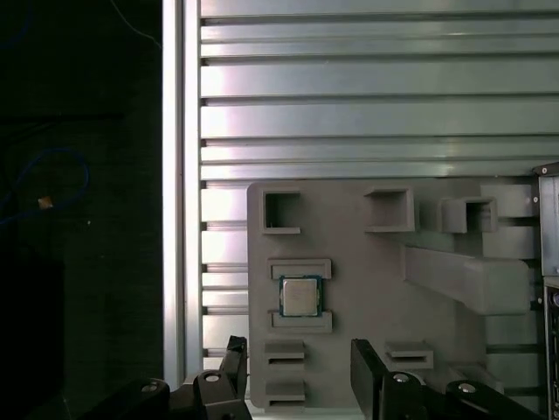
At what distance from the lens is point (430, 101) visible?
1.087 feet

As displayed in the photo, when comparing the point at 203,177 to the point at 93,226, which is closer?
the point at 203,177

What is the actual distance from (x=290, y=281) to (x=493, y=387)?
18.4 centimetres

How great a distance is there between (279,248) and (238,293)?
0.192ft

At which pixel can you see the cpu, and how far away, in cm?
(299, 297), 30.7 cm

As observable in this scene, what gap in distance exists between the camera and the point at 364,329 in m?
0.318

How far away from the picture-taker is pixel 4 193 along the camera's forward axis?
1182 millimetres

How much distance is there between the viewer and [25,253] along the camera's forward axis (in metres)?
1.192

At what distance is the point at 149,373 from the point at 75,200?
649mm

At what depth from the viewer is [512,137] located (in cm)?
32.9

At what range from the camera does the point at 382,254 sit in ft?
1.050

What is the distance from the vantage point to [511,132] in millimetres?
329

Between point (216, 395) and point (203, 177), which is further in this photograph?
point (203, 177)

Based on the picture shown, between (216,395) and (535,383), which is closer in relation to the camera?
(216,395)

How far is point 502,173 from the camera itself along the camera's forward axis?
1.075 feet

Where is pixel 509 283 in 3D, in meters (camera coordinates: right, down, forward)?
(0.121, 0.036, 0.180)

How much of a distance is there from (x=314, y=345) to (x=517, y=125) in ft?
0.937

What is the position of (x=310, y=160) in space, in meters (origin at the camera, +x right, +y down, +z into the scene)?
(0.029, -0.051, 0.332)
